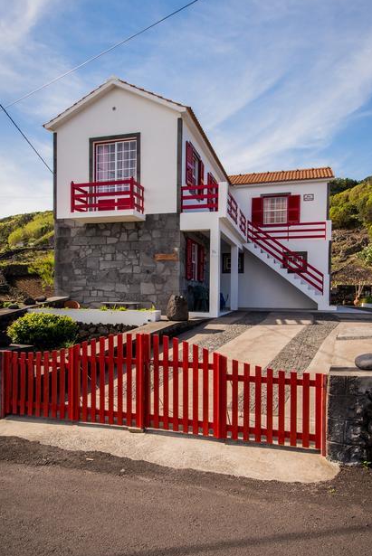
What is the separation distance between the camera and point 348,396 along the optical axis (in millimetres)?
3973

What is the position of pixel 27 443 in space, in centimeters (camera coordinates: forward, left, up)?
(465, 198, -207)

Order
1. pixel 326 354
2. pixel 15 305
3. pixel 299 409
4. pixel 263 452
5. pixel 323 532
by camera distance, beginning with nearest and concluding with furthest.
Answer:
pixel 323 532 < pixel 263 452 < pixel 299 409 < pixel 326 354 < pixel 15 305

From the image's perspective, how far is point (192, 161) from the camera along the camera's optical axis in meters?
15.6

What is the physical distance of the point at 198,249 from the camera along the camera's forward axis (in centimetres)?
1673

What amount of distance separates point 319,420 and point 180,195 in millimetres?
10871

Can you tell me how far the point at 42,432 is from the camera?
16.3 ft

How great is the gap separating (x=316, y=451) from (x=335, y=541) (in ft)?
5.08

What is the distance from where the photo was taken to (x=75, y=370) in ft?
17.4

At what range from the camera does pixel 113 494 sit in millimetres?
3467

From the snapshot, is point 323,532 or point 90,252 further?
point 90,252

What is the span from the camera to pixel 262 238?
20.3 m

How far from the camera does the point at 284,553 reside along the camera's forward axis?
2.62m

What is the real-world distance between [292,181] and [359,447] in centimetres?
1867

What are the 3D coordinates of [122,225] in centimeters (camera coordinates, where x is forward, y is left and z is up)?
(1436, 236, 194)

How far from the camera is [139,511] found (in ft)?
10.4

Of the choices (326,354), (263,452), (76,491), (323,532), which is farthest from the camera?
(326,354)

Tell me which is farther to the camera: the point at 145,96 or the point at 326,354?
the point at 145,96

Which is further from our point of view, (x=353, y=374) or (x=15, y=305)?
(x=15, y=305)

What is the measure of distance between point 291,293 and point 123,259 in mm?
9829

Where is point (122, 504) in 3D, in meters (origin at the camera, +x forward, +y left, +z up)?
(3.28, 0.57, -2.03)

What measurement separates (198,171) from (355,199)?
3358 cm

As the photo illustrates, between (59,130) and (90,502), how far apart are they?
14.9 metres
